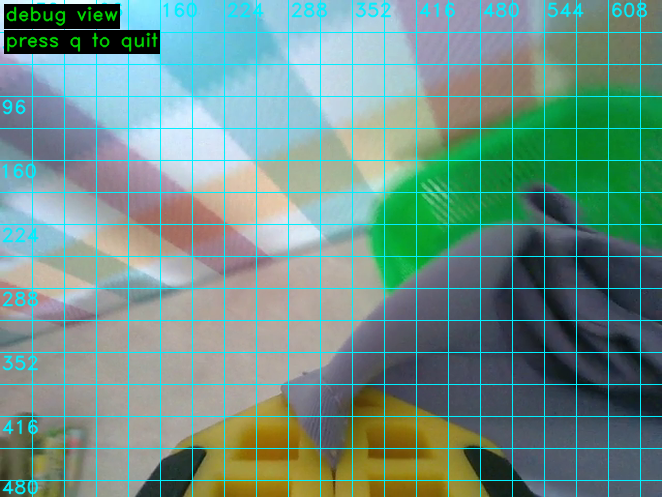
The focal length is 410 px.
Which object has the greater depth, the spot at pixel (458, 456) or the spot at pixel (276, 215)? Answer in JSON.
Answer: {"value": "spot at pixel (276, 215)"}
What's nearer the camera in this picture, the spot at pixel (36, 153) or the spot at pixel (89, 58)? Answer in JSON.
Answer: {"value": "spot at pixel (89, 58)"}
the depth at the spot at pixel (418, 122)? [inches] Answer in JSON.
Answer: {"value_in": 15}
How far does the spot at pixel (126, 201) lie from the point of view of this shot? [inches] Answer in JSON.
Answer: {"value_in": 18}
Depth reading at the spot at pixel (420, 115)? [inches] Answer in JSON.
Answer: {"value_in": 15}
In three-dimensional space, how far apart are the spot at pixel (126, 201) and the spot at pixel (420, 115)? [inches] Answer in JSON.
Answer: {"value_in": 13}
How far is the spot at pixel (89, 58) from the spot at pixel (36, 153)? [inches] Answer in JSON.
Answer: {"value_in": 5}
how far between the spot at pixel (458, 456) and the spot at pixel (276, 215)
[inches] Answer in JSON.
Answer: {"value_in": 17}
